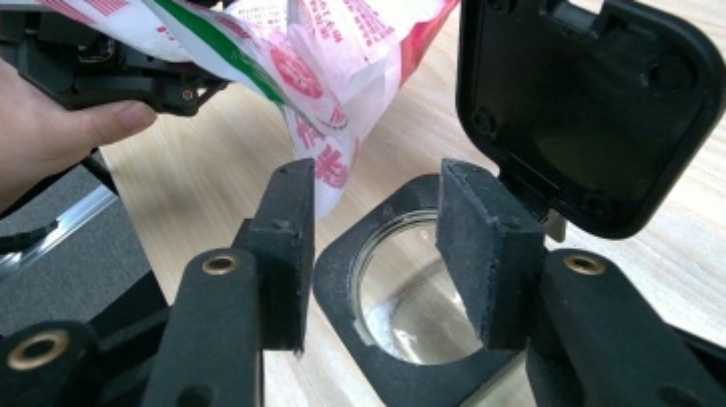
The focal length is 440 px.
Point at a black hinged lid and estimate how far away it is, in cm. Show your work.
Pixel: (592, 91)
Edges: (460, 38), (692, 154)
Apparent size = √((692 − 460)² + (154 − 38)²) = 259 px
Physical size ≈ 7.1 cm
Distance = focal length × physical size / apparent size = 440 × 7.1 / 259 = 12.1 cm
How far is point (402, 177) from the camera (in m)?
0.279
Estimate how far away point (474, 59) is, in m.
0.146
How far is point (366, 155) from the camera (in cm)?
29.7
